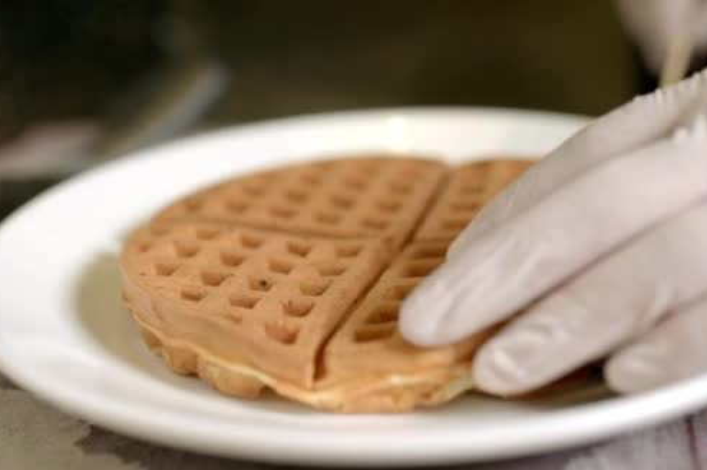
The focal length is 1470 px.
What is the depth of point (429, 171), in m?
0.607
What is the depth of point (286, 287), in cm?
48.9
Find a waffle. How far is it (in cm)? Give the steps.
Position in the image: (310, 280)
Edges: (129, 308), (528, 162)
Span in the image = √((528 − 129)² + (308 − 162)²) = 425 px
Real span ≈ 14.4 cm
Depth = focal length × real span ÷ span in the image = 1470 × 14.4 ÷ 425 = 49.8 cm
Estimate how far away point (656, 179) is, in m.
0.435
